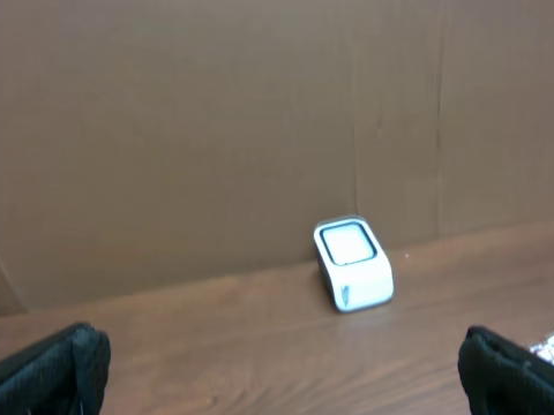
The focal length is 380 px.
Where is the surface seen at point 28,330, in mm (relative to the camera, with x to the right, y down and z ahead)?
(-418, 207, 629)

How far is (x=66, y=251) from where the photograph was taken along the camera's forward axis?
26.60 inches

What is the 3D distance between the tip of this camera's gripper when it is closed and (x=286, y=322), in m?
0.47

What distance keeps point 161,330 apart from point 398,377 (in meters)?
0.35

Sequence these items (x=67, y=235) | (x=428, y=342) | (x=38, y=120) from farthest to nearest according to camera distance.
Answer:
(x=67, y=235) > (x=38, y=120) > (x=428, y=342)

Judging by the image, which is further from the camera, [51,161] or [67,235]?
[67,235]

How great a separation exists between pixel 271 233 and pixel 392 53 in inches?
13.89

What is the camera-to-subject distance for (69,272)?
69.4cm

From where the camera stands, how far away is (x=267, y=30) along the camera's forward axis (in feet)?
1.77

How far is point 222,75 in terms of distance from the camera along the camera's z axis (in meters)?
0.56

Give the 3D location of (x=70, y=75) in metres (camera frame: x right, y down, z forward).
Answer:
(-0.303, -0.194, 0.552)

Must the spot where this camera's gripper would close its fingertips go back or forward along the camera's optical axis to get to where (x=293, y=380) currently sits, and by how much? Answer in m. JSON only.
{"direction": "forward", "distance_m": 0.358}

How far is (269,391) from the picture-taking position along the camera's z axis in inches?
17.50

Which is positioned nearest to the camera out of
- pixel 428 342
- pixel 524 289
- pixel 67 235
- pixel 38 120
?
pixel 428 342

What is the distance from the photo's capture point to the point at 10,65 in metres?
0.54

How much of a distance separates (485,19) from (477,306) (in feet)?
1.37

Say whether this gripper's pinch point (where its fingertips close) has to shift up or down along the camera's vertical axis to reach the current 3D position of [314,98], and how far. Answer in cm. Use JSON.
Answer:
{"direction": "up", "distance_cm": 20.3}

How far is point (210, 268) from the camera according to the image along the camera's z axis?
701mm

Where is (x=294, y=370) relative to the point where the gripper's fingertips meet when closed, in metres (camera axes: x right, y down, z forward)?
(0.022, 0.170, 0.372)

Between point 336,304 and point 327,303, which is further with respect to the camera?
point 327,303

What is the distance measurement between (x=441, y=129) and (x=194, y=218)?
442mm

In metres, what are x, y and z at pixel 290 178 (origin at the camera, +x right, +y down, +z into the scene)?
(0.022, -0.049, 0.634)

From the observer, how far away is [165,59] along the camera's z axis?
54.8cm

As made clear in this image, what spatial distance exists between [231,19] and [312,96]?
16.0 cm

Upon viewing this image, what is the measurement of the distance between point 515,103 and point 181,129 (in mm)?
540

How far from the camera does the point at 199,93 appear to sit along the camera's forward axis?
0.57 meters

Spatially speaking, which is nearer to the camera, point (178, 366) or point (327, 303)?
point (178, 366)
